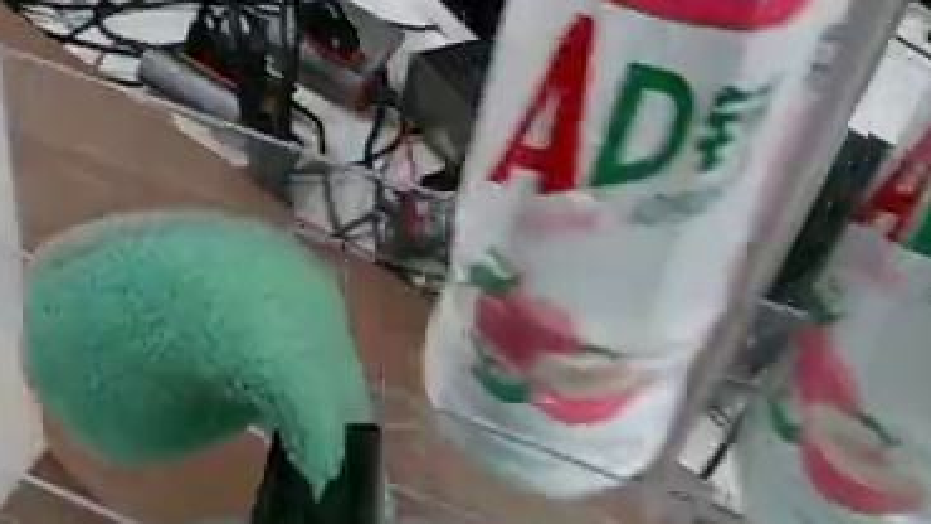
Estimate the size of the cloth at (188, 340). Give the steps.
Actual span ≈ 5.3 cm
Edge pixels: (22, 312), (362, 370)
Span in pixels = √((362 - 22)² + (370 - 312)²) = 345 px
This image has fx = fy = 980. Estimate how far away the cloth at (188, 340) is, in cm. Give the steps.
Distance from the camera = focal length × actual span / span in pixels = 980 × 5.3 / 345 = 15.1 cm
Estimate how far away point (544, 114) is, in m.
0.18
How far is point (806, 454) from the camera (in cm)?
21.8
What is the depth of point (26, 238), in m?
0.36
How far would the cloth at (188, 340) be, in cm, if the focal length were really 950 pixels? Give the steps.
Distance from the camera = focal length × actual span / span in pixels = 950 × 5.3 / 345 = 14.6 cm
